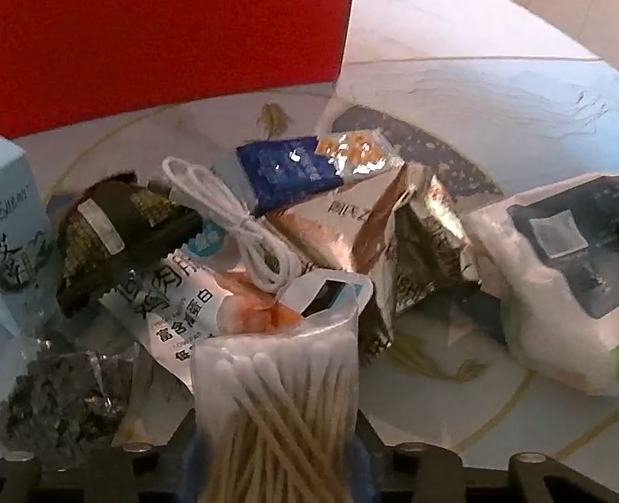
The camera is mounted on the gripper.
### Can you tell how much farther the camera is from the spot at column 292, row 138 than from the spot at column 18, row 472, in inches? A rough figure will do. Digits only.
8

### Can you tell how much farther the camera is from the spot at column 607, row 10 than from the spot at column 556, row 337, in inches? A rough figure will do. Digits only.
63

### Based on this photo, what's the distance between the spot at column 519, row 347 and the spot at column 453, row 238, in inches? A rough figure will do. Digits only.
2

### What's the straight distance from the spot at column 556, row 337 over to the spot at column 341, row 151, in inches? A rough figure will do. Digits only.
5

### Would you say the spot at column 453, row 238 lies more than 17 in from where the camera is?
no

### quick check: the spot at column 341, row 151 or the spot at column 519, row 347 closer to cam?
spot at column 519, row 347

